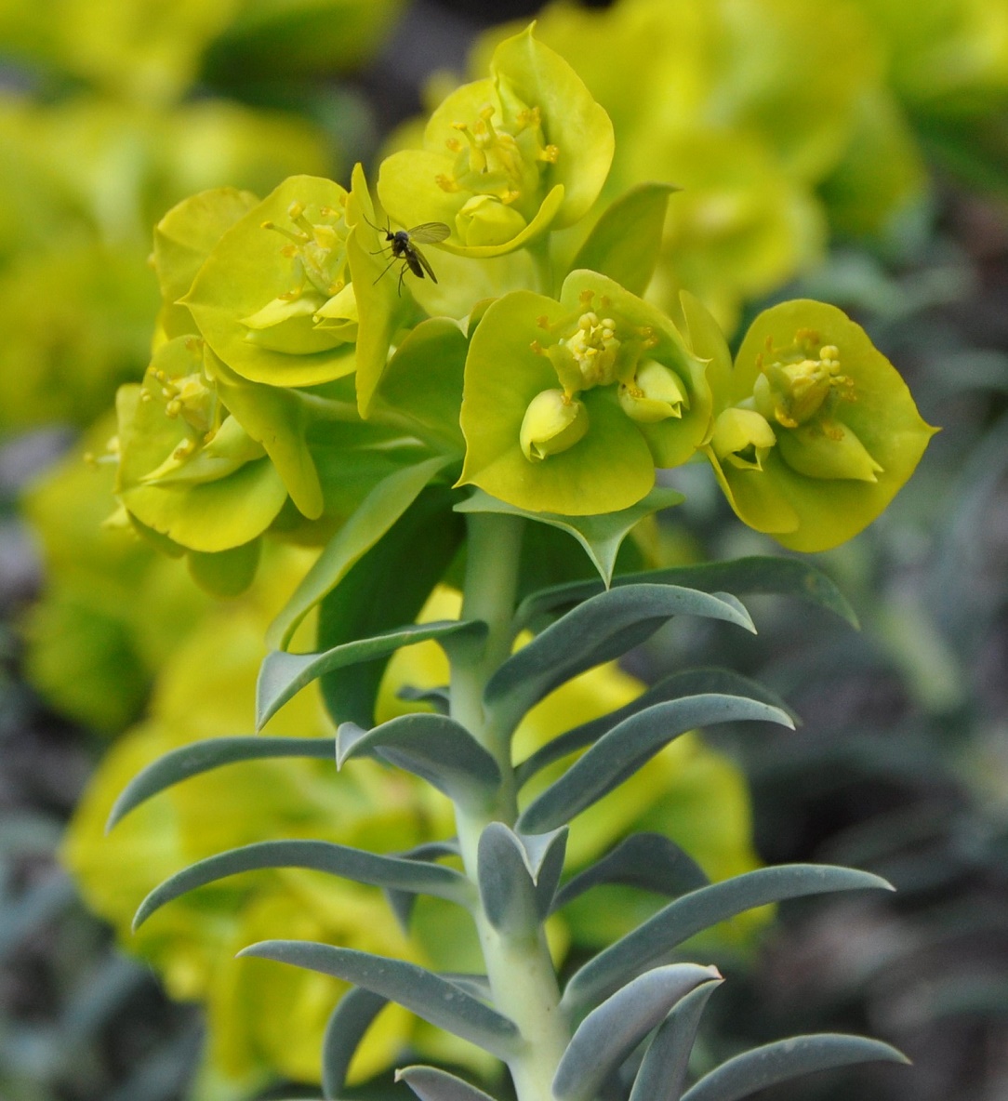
### In this picture, how far from the camera is the small fly?
A. 11 cm
B. 5 cm
A. 11 cm

